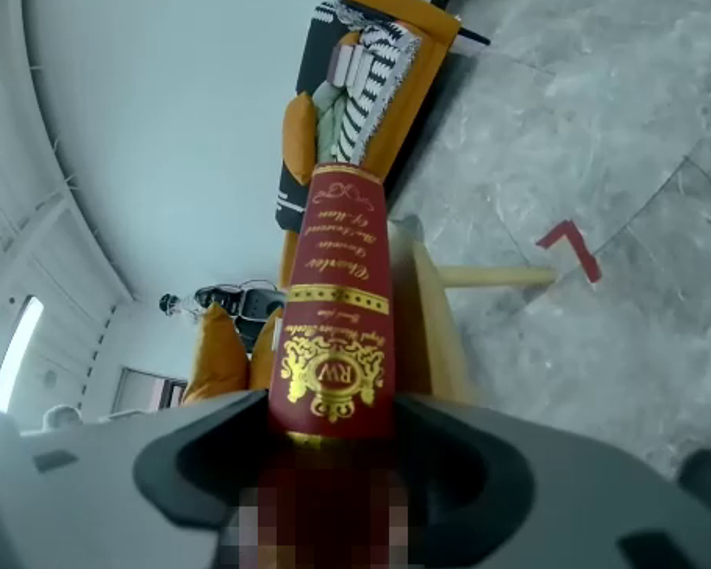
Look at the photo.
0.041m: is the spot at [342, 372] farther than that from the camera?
yes
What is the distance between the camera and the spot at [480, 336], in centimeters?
about 62.4cm
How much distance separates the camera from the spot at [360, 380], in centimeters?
about 8.8cm
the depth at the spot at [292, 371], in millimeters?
about 87mm
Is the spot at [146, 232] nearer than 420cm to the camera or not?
yes
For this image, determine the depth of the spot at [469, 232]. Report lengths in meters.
about 0.721m
